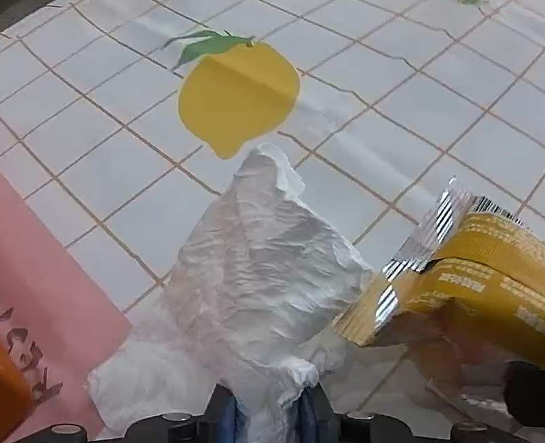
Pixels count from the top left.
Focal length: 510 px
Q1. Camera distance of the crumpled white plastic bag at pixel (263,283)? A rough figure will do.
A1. 14 centimetres.

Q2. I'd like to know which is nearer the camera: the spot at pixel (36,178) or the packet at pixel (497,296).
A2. The packet at pixel (497,296).

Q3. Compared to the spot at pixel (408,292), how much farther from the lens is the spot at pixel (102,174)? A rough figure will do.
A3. 11 centimetres.

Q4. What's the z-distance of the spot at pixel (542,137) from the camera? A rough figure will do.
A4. 25 centimetres.

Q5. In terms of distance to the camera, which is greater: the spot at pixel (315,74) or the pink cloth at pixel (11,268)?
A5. The spot at pixel (315,74).

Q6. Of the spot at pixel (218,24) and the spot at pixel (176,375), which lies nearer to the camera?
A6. The spot at pixel (176,375).

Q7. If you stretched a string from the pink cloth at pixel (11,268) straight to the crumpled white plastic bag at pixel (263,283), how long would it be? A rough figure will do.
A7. 14 centimetres.

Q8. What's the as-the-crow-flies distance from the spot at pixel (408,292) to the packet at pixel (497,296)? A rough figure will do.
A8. 3 centimetres.

